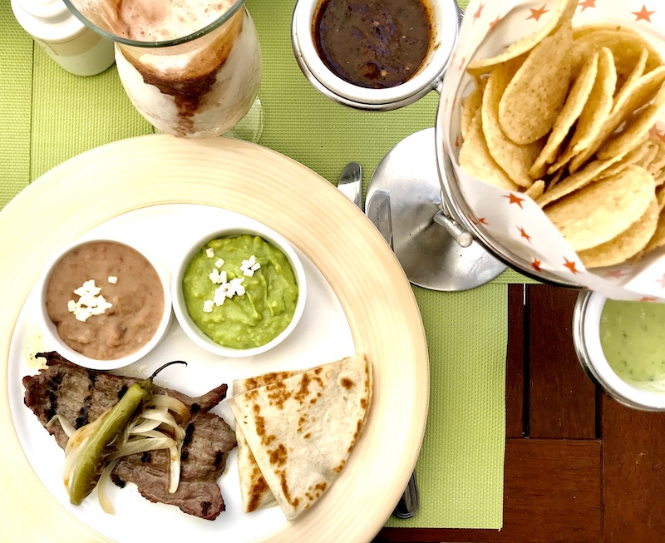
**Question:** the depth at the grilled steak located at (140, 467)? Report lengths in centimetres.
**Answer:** Somewhere near 61.6 centimetres.

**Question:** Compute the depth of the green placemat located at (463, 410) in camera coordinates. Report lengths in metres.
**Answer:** Estimated at 0.655 metres.

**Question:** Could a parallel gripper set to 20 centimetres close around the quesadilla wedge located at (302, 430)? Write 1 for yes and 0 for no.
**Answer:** 1

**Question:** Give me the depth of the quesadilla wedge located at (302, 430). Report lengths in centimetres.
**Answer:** Close to 61.4 centimetres.

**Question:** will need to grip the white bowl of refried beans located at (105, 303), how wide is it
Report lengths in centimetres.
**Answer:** I'd estimate 8.3 centimetres.

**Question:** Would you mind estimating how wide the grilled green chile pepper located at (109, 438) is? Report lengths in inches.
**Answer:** Looks like 0.8 inches.

